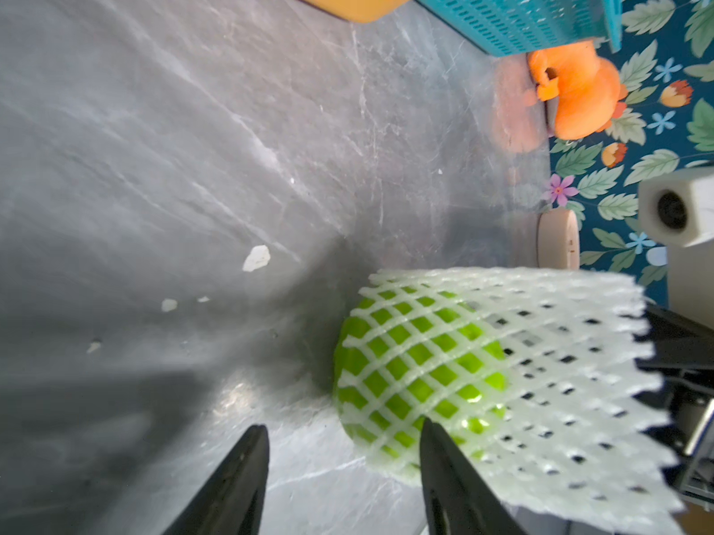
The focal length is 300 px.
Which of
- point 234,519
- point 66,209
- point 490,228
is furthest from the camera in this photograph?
point 490,228

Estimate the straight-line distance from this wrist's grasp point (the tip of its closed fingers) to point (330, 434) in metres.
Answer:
0.06

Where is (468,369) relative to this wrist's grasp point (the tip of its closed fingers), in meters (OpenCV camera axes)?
(0.040, -0.019, 0.007)

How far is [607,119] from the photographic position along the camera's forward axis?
53.2cm

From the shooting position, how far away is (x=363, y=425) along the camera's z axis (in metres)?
0.11

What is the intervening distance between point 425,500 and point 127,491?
91 millimetres

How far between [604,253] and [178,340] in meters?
0.76

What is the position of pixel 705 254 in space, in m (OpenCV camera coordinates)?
(0.167, -0.006, 0.147)

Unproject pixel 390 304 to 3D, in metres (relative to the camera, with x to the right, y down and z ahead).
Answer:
(0.013, 0.014, 0.121)

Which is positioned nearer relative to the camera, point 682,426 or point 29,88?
point 29,88

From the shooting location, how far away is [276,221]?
13.0cm

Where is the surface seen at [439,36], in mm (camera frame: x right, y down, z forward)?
(68, -180, 252)

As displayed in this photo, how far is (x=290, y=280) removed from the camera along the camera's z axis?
0.14 metres

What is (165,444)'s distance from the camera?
0.10 m

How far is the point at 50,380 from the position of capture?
0.08m

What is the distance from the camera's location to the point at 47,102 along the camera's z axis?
0.257 feet

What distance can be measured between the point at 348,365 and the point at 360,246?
0.07 m

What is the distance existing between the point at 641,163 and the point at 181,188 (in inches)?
29.46

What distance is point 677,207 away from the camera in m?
0.15

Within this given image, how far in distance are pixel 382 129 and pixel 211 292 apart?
0.456ft

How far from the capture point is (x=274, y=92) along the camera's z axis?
13.1 centimetres

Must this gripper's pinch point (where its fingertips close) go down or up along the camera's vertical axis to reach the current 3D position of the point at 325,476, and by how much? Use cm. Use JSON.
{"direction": "down", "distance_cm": 4.5}

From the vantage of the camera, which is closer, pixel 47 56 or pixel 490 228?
pixel 47 56

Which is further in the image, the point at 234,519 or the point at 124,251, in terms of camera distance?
the point at 124,251

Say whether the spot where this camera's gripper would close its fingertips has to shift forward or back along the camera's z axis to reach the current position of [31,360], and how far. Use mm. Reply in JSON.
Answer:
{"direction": "back", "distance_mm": 20}

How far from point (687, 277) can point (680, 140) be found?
0.56 metres

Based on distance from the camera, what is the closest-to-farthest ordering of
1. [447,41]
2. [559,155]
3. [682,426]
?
[682,426] < [447,41] < [559,155]
